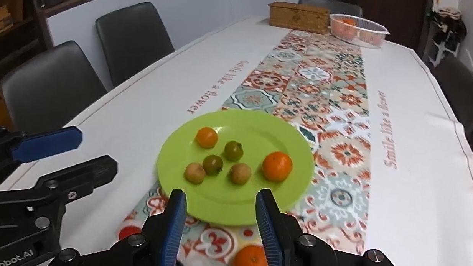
> Is the green plate at (216, 200) narrow enough to go between the gripper's fingers at their full opening of 20 inches?
(a) No
(b) Yes
(b)
> From what you can see on screen, is the small orange fruit at (205, 136) up or down from the green plate at (216, 200)?
(a) up
(b) down
(a)
